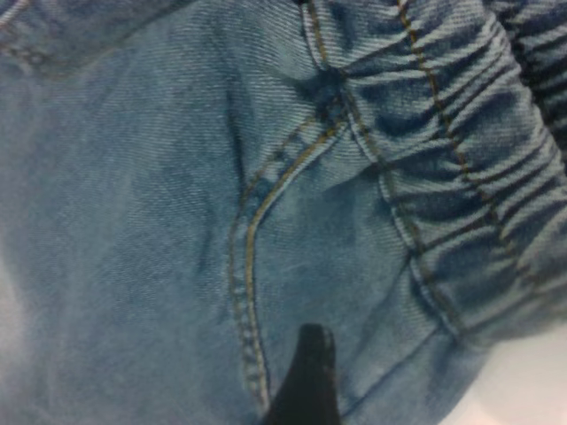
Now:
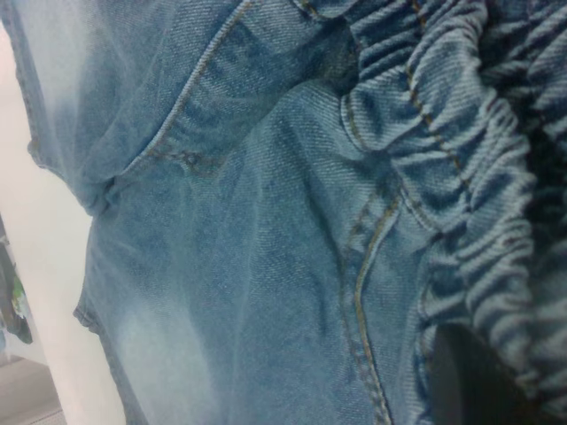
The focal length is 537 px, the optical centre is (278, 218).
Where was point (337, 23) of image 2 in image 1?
out of view
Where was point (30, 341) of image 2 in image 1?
out of view
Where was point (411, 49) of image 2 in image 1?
out of view
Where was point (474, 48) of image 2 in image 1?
out of view
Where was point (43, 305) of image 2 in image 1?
out of view
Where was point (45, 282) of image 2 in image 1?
out of view
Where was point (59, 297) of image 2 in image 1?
out of view
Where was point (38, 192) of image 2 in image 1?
out of view
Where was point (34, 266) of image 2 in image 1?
out of view
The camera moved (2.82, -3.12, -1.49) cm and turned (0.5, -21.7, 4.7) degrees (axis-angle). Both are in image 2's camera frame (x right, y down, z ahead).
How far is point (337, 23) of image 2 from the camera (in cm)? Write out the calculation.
Same point in image 1: out of view, so can't triangulate
Estimated depth ~ 16.0 cm
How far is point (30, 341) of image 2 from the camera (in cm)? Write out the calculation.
Same point in image 1: out of view, so can't triangulate
Estimated depth ~ 191.6 cm
